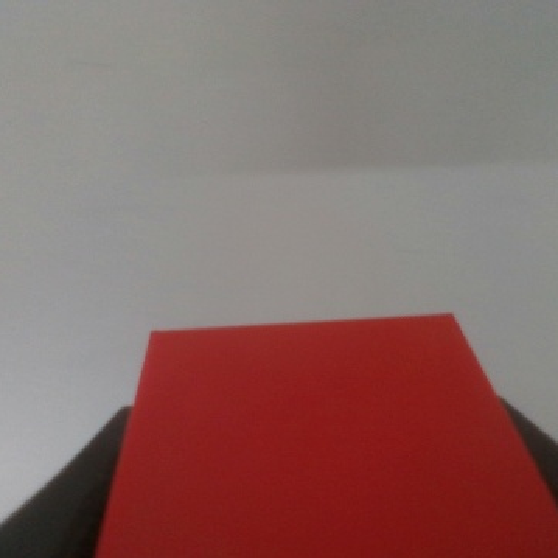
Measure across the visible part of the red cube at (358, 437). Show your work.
True span ≈ 5.6 cm
Opposite edges: (125, 437), (519, 437)
Apparent span = 519 - 125 = 394 px
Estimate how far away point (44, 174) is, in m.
0.16
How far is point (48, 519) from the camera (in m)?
0.08
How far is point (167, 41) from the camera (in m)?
0.15
